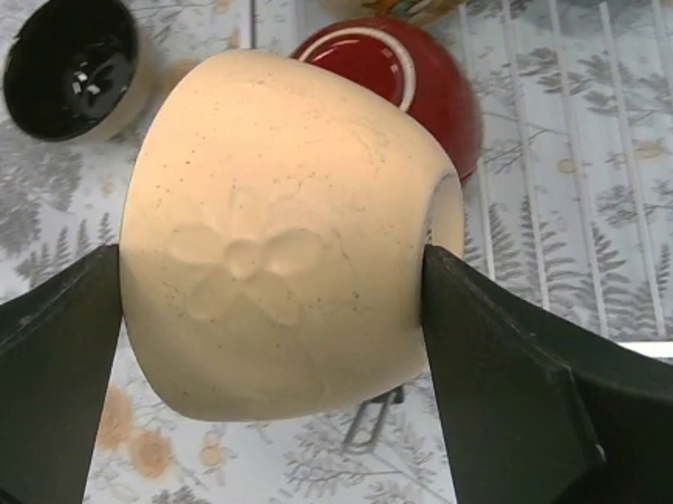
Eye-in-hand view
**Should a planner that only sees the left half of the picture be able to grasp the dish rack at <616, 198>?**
no

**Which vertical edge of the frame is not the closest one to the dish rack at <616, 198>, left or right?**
left

